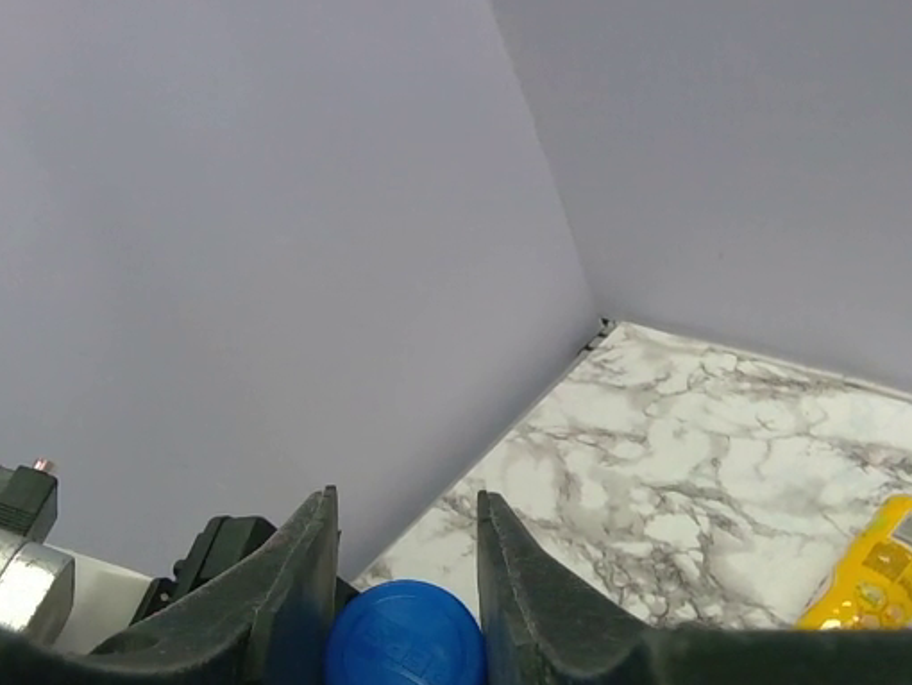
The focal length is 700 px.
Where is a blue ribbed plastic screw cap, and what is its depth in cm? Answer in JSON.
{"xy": [406, 642], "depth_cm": 11.6}
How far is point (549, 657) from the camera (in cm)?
6.6
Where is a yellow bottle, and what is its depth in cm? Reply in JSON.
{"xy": [903, 557], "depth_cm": 53.4}
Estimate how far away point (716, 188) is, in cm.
72.2
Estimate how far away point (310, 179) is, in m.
0.686
